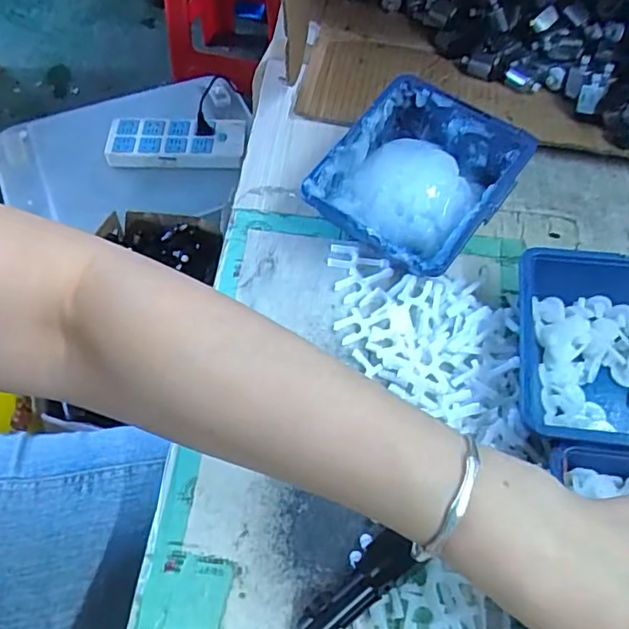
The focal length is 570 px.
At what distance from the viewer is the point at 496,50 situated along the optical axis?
49.2 cm

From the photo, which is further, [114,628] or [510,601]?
[114,628]

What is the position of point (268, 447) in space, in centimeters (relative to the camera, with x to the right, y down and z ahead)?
(-1.8, 5.0, 21.7)

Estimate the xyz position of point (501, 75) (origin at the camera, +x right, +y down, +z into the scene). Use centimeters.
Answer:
(15.8, -20.3, 48.3)

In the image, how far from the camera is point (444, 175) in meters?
0.39

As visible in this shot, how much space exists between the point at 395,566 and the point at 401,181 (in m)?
0.24

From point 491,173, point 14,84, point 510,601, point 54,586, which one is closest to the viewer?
point 510,601

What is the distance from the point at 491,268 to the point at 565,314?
6.0 centimetres

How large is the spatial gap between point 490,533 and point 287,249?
24.5 cm

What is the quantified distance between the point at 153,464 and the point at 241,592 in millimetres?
116

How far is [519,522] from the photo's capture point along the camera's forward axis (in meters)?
0.20

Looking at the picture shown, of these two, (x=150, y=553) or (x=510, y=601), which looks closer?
(x=510, y=601)

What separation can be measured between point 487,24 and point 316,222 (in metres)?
0.25

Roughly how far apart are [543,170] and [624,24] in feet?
0.46

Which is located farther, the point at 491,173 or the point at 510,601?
the point at 491,173

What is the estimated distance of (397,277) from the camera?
15.02 inches

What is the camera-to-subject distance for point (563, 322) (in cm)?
35.4

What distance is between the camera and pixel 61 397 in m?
0.25

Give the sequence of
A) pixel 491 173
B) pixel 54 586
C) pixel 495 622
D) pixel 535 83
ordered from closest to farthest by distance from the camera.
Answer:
pixel 495 622, pixel 54 586, pixel 491 173, pixel 535 83

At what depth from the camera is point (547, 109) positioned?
0.46 meters

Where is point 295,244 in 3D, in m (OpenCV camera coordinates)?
(-0.013, -0.049, 0.399)

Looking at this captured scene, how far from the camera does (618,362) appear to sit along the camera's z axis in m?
0.35

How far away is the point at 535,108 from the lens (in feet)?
1.52
